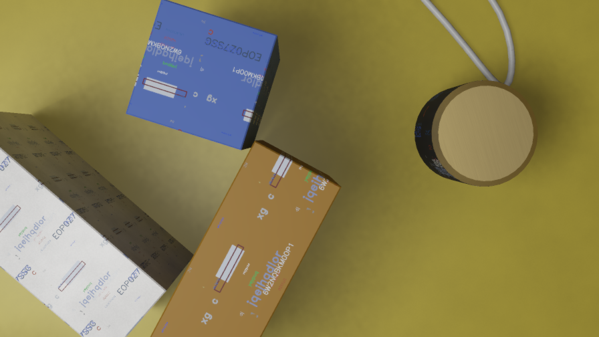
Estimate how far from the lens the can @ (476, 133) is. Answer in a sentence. The depth is 74.6 cm.
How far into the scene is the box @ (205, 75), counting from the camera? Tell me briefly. Roughly 64.3 cm.
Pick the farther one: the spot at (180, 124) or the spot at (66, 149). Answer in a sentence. The spot at (66, 149) is further.
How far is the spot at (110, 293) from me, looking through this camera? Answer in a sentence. It's roughly 65.8 cm from the lens.
